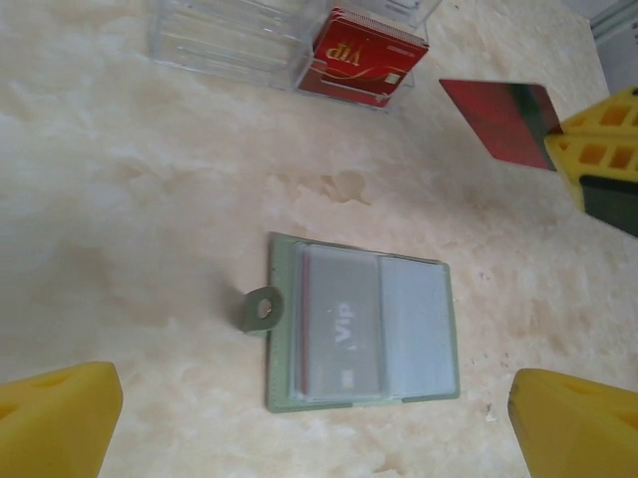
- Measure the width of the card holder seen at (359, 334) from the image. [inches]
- ~4.0 inches
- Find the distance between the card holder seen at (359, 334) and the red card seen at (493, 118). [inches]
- ~5.9 inches
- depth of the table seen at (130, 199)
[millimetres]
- ~209 millimetres
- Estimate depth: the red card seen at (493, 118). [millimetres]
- ~201 millimetres
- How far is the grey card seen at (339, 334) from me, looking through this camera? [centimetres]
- ~24.7 centimetres
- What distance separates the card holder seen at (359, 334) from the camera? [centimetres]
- ~25.5 centimetres
